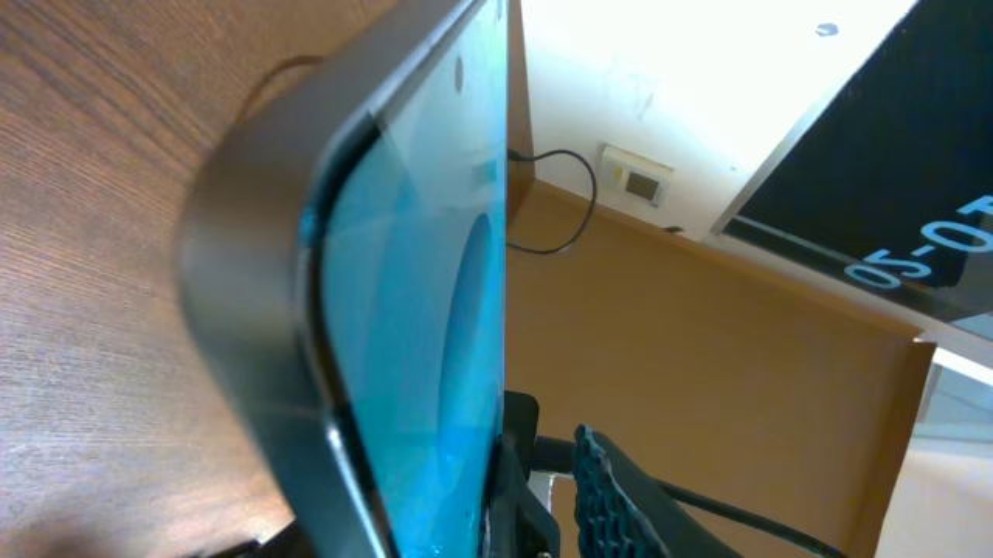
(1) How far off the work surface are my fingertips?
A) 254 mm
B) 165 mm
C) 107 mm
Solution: A
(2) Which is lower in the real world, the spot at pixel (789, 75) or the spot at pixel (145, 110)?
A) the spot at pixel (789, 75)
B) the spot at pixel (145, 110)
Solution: B
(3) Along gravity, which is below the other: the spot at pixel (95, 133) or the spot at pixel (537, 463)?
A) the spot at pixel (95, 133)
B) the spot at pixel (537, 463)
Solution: A
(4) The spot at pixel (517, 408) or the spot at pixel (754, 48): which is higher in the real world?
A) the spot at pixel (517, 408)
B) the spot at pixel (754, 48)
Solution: B
